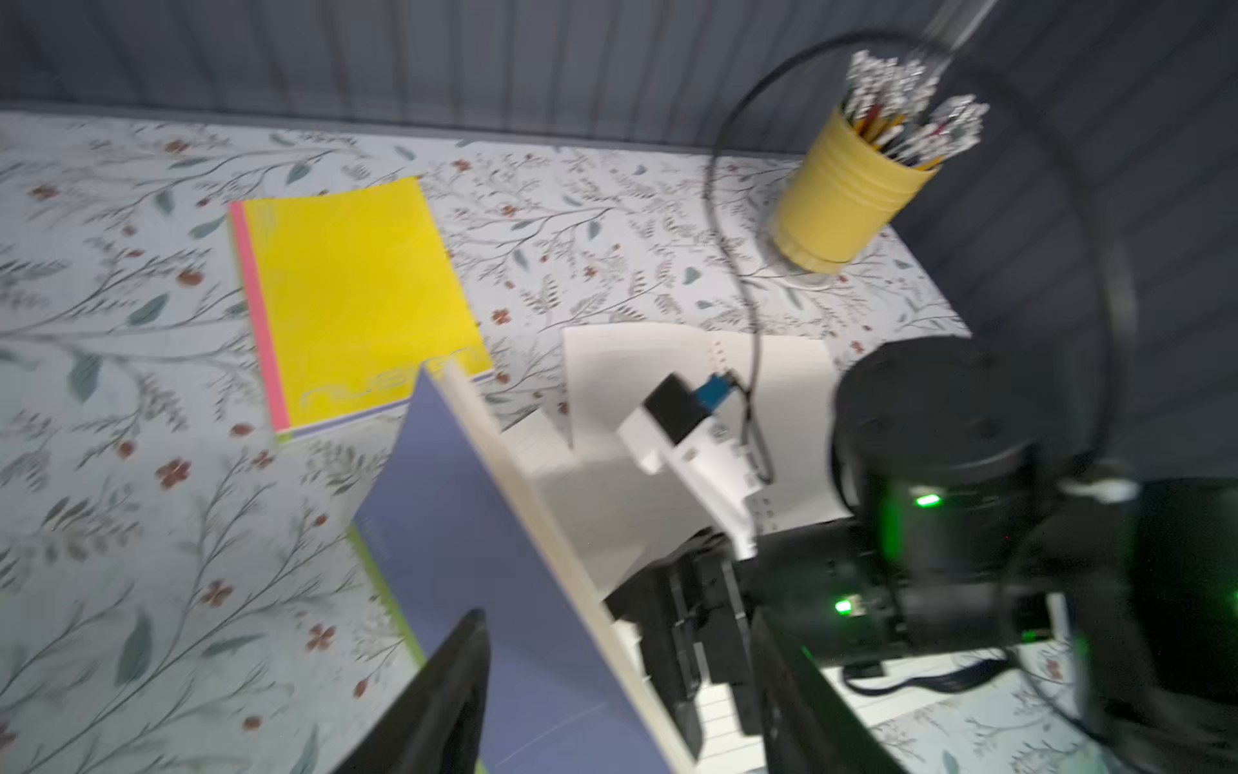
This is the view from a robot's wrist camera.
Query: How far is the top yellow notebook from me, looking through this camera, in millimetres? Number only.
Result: 348
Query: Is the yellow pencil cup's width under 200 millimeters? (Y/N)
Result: Y
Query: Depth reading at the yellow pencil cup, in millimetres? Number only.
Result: 430
